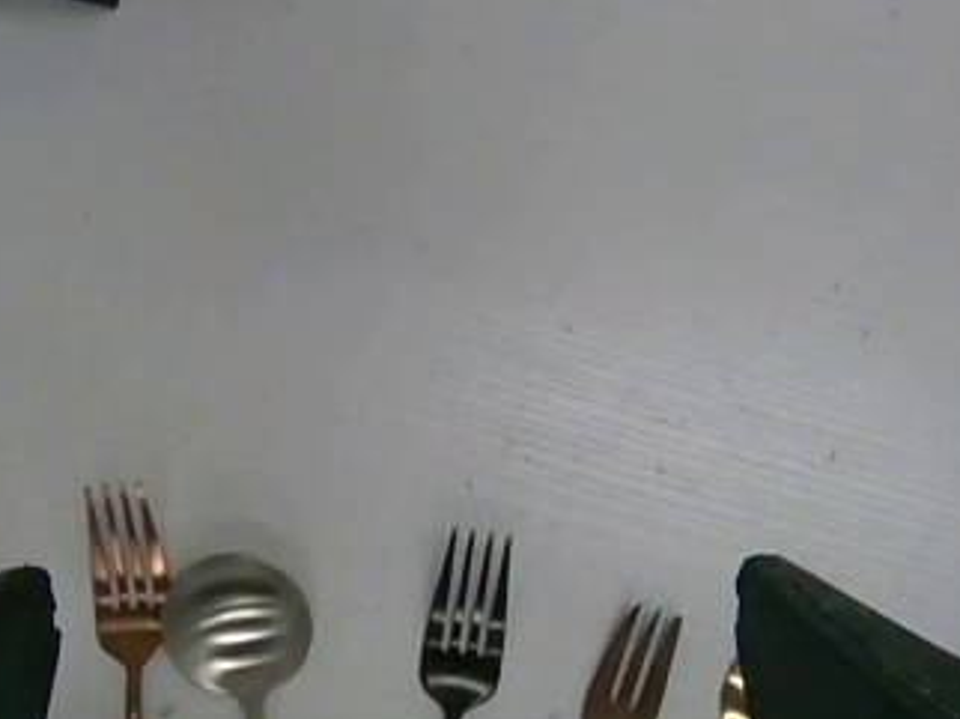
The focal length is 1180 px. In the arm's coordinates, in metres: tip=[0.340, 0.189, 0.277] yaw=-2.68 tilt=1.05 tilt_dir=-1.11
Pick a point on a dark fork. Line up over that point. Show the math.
Dark fork: at (466, 633)
Where the gripper would land: (426, 625)
Offset right in the image: about 0.013 m
Offset up in the image: about -0.003 m
Image right, in the arm's axes = (cos(yaw), sin(yaw)) = (cos(-2.68), sin(-2.68)) = (-0.895, -0.445)
Image up, in the arm's axes = (-sin(yaw), cos(yaw)) = (0.445, -0.895)
Move = offset right * image right + offset up * image up = 0.013 * (-0.895, -0.445) + (-0.003) * (0.445, -0.895) = (-0.013, -0.003) m
Target = tip + move = (0.340, 0.189) + (-0.013, -0.003) = (0.327, 0.186) m
Distance to move = sqrt((-0.013)^2 + (-0.003)^2) = 0.013 m
Lined up before the move (within 0.02 m)? 0.013 < 0.02, so yes
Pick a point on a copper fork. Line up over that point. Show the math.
Copper fork: at (126, 547)
Where the gripper would land: (426, 625)
Offset right in the image: about -0.100 m
Offset up in the image: about 0.026 m
Image right, in the arm's axes = (cos(yaw), sin(yaw)) = (cos(-2.68), sin(-2.68)) = (-0.895, -0.445)
Image up, in the arm's axes = (-sin(yaw), cos(yaw)) = (0.445, -0.895)
Move = offset right * image right + offset up * image up = -0.100 * (-0.895, -0.445) + 0.026 * (0.445, -0.895) = (0.101, 0.021) m
Target = tip + move = (0.340, 0.189) + (0.101, 0.021) = (0.441, 0.210) m
Distance to move = sqrt(0.101^2 + 0.021^2) = 0.103 m
Lined up before the move (within 0.02 m)? 0.103 >= 0.02, so no
